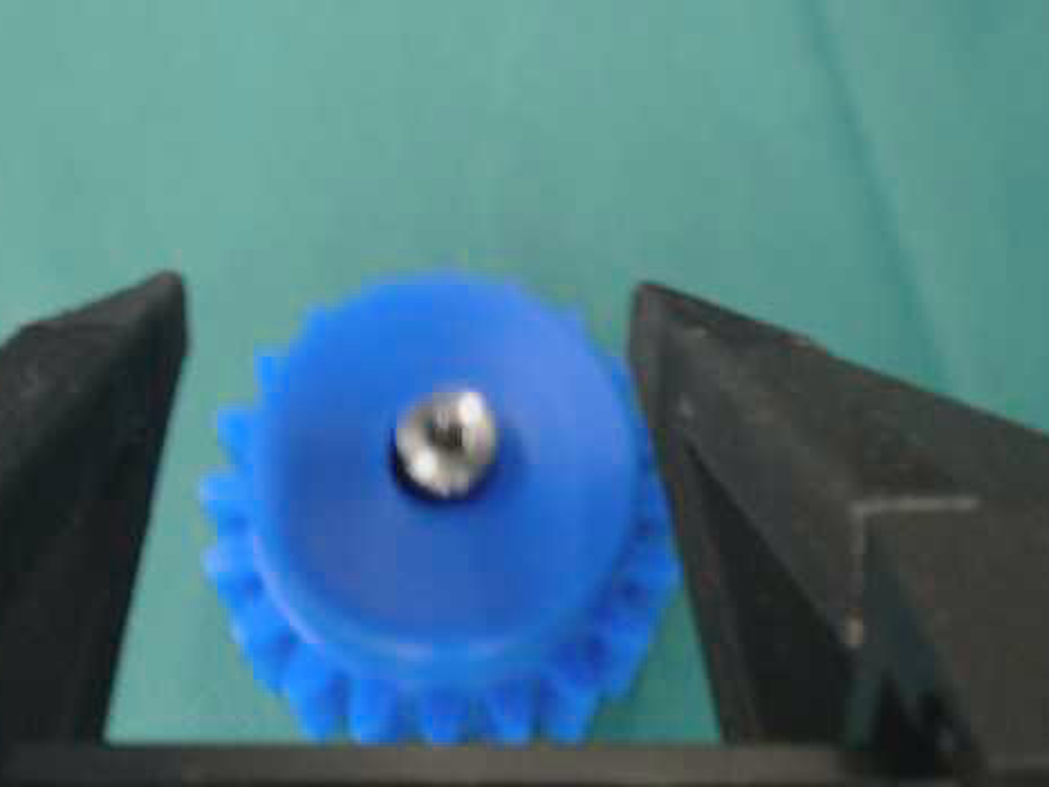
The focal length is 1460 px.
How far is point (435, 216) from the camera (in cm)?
24.8
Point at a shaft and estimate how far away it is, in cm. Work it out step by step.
Location: (449, 438)
Endpoints: (446, 393), (446, 498)
Apparent size = 498 - 393 = 105 px
True size ~ 1.3 cm
Distance from the camera = focal length * true size / apparent size = 1460 * 1.3 / 105 = 18.1 cm
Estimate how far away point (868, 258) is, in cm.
24.3
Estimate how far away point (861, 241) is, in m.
0.244
